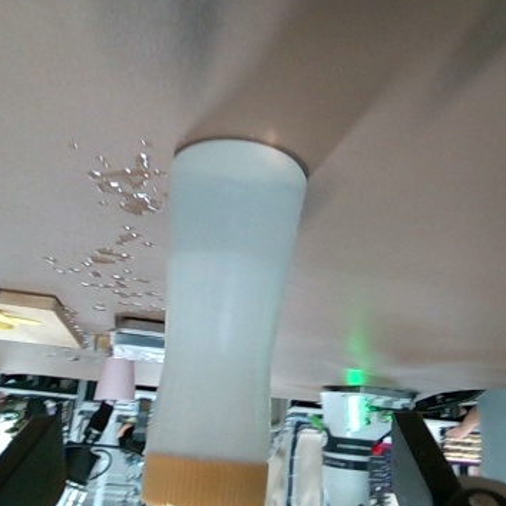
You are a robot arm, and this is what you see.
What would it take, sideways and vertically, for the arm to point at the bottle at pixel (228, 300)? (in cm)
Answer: 0.5 cm left, 1.4 cm up
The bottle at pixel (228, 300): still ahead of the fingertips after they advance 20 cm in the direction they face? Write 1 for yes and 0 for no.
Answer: 0
